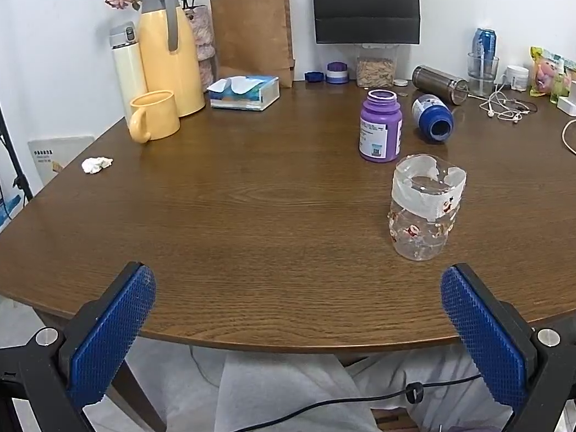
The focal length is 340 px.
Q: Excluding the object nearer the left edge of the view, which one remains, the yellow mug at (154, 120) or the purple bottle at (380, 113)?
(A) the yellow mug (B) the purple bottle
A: B
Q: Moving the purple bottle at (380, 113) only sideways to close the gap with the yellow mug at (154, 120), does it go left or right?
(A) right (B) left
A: B
